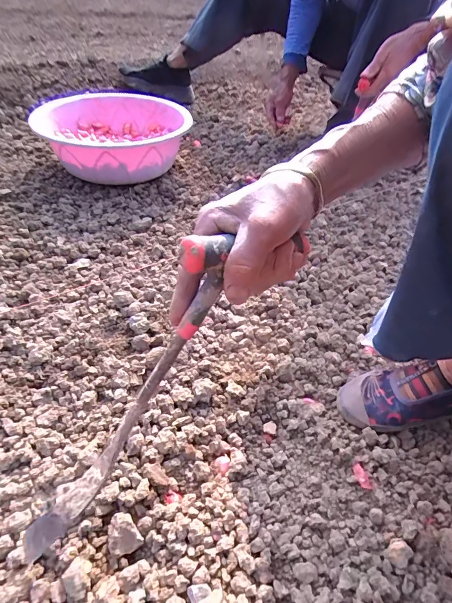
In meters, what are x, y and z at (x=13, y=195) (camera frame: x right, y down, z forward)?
(-0.490, -0.244, 0.820)

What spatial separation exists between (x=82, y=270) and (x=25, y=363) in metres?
0.206

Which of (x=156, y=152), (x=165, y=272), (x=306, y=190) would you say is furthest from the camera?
(x=156, y=152)

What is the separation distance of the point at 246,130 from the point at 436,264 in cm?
109.1

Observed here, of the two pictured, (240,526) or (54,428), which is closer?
(240,526)

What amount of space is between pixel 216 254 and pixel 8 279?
0.525 meters

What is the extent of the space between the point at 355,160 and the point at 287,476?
34.4cm

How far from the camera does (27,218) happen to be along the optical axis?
75.6 centimetres

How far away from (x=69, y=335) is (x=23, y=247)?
0.838 ft

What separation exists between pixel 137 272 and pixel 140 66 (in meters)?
1.159

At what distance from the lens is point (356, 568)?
1.163 feet

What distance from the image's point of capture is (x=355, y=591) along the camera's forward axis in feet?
1.110

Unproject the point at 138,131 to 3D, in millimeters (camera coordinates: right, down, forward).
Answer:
(-255, -498, 1043)

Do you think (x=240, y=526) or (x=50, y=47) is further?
(x=50, y=47)

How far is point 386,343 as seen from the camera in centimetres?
36.4

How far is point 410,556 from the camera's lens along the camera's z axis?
35.8 cm

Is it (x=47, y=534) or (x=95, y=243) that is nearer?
(x=47, y=534)

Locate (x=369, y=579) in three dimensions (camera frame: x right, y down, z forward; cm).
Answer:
(13.9, 26.9, 34.6)

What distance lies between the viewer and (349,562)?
35.9 centimetres

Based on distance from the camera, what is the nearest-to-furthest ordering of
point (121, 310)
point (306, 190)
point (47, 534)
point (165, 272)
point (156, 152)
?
point (306, 190) < point (47, 534) < point (121, 310) < point (165, 272) < point (156, 152)

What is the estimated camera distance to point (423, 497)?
409 millimetres

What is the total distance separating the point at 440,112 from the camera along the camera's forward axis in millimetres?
223

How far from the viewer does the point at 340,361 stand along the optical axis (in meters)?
0.538
